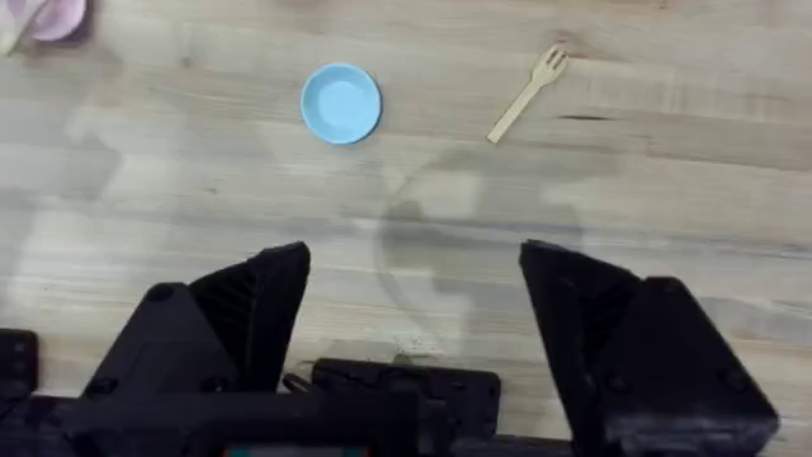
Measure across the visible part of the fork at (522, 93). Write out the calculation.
Real size ≈ 10.2 cm
Edge pixels: (493, 125), (565, 49)
Size in pixels = √((565 − 493)² + (125 − 49)²) = 105 px
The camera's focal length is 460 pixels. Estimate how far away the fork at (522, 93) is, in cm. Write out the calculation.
Distance from the camera = focal length × real size / size in pixels = 460 × 10.2 / 105 = 44.7 cm
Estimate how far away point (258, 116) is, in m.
0.471
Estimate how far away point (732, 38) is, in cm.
46.3
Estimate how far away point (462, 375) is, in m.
0.487
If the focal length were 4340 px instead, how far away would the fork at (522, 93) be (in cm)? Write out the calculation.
Distance from the camera = focal length × real size / size in pixels = 4340 × 10.2 / 105 = 421.6 cm
